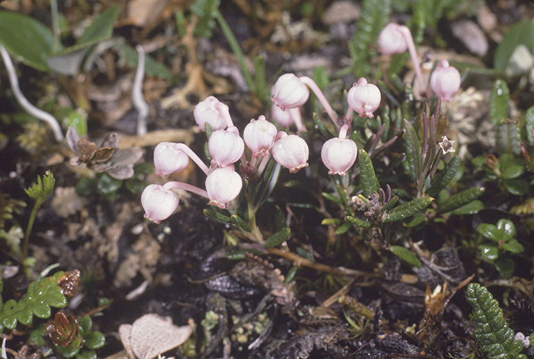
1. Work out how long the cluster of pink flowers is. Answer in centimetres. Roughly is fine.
5 centimetres
